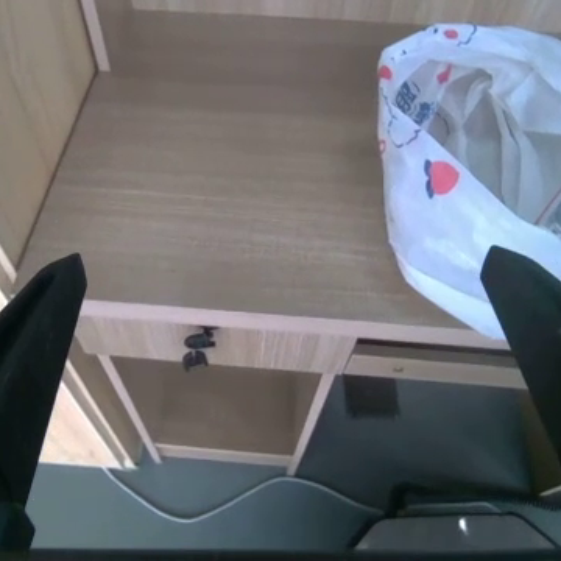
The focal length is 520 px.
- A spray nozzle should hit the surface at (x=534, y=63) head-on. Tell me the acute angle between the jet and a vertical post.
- About 72 degrees.
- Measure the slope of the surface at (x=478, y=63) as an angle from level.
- About 61 degrees.
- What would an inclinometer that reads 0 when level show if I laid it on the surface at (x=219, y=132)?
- About 0 degrees.
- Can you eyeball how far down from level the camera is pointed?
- About 55 degrees.
